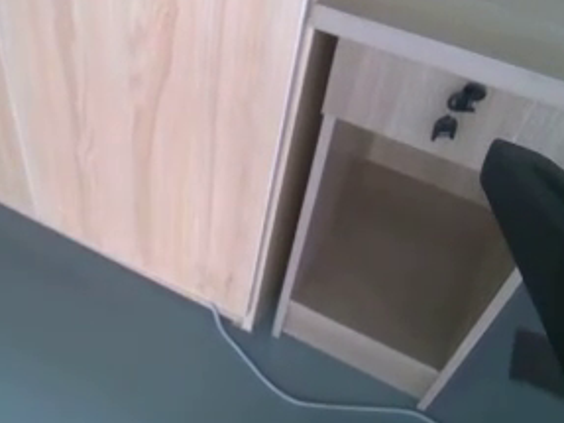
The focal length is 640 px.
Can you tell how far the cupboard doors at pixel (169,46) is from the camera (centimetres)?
71.0
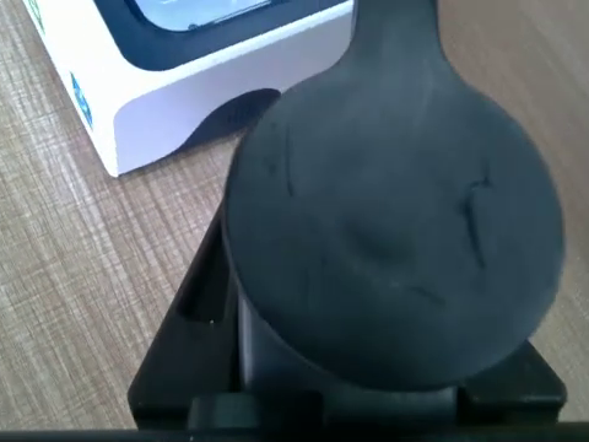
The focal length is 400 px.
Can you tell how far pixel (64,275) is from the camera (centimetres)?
14.9
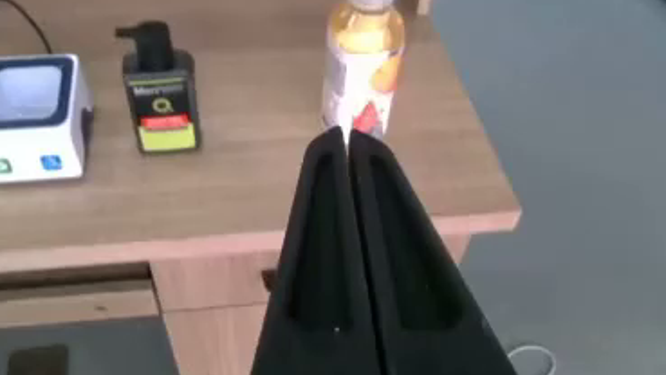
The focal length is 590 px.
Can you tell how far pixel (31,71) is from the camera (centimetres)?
53.0
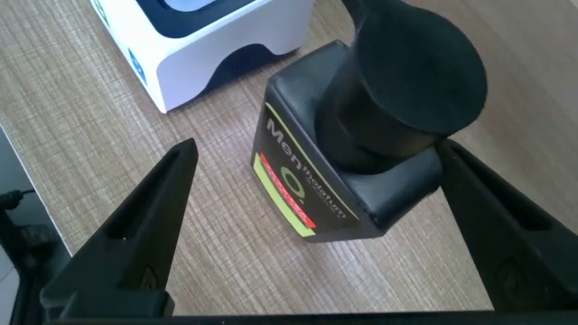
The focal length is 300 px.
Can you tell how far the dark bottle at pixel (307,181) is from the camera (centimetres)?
11.5
